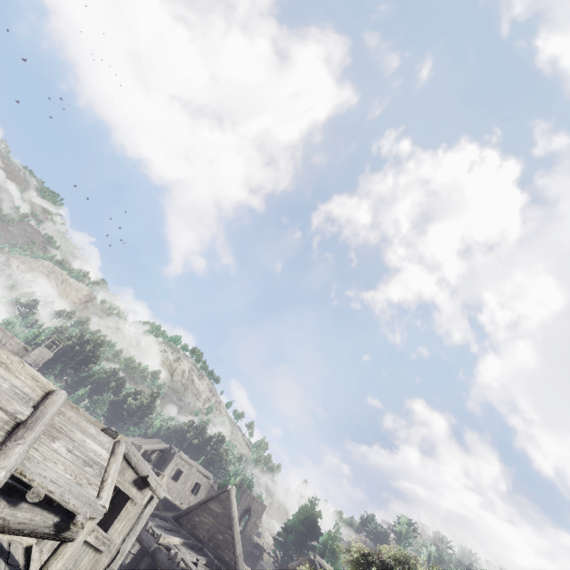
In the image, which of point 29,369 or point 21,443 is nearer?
point 21,443

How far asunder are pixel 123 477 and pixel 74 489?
291 centimetres

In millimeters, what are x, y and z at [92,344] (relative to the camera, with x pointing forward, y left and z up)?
(72625, 49135, -15092)

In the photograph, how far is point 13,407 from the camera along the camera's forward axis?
704 cm

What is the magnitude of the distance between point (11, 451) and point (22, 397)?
227cm

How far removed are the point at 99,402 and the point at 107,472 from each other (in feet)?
254

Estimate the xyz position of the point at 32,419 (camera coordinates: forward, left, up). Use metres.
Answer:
(7.01, 6.21, -3.30)

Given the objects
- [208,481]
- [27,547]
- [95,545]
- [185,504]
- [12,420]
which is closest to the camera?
[12,420]

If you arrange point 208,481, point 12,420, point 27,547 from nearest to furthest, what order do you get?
1. point 12,420
2. point 27,547
3. point 208,481

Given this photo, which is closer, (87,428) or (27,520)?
(27,520)

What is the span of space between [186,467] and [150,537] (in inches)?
453

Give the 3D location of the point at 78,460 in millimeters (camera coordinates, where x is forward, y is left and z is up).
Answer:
(7531, 5448, -4648)

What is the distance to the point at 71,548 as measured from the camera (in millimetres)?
6496

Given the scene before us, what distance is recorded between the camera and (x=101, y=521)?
10.7m

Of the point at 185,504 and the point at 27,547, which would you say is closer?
the point at 27,547

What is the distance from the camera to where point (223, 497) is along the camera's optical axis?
1770 cm

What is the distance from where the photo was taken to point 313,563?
20359 mm

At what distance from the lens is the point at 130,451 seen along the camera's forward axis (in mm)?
9516

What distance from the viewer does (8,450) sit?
5879 millimetres

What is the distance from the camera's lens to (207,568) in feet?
45.2

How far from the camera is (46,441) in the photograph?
7211mm

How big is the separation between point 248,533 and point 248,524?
3.59ft

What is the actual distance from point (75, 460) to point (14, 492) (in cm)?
651
